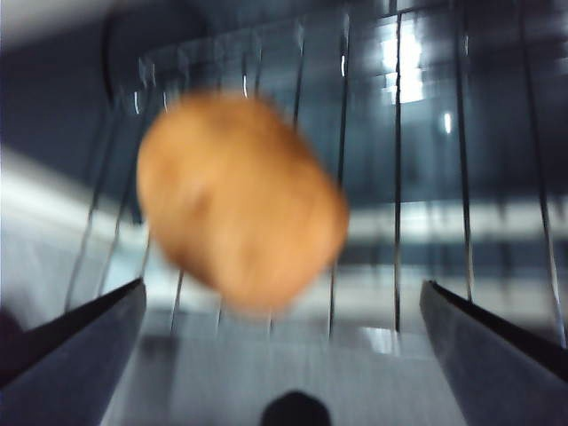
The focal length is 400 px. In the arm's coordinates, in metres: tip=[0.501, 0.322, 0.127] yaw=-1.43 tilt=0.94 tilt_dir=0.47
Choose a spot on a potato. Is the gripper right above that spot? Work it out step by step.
Potato: pixel (240, 200)
Going straight down, the gripper lands at: (290, 289)
Gap right in the picture ≈ 0.005 m, ignoring height (the point only appears left of the landing spot because of the viewpoint)
Gap up in the picture ≈ 0.009 m
Picture right, in the arm's axes = (cos(yaw), sin(yaw)) = (cos(-1.43), sin(-1.43)) = (0.140, -0.990)
Picture up, in the arm's axes = (-sin(yaw), cos(yaw)) = (0.990, 0.140)
Move = gap right × picture right + gap up × picture up = 0.005 × (0.140, -0.990) + 0.009 × (0.990, 0.140) = (0.010, -0.004) m
New position = tip + move = (0.501, 0.322) + (0.010, -0.004) = (0.511, 0.318) m
Distance to move = √(0.010² + (-0.004)²) = 0.011 m
Lined up (within 0.02 m)? 0.011 < 0.02, so yes
